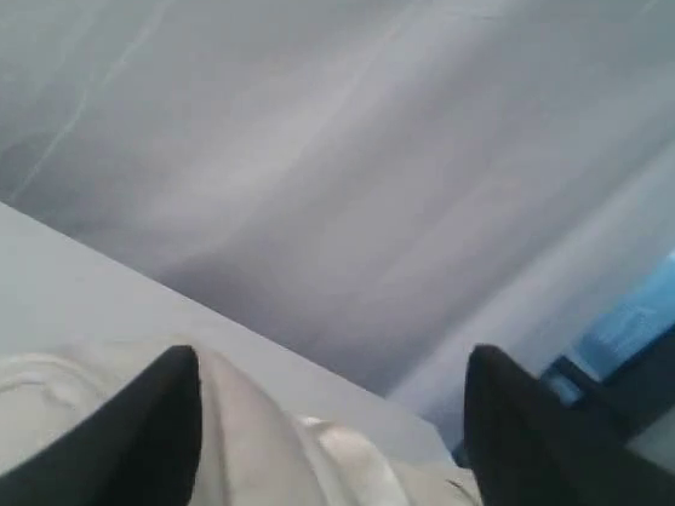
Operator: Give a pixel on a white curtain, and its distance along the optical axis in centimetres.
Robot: column 339, row 145, 65.4 cm
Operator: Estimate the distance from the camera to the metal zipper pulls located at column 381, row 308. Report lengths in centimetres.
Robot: no metal zipper pulls visible
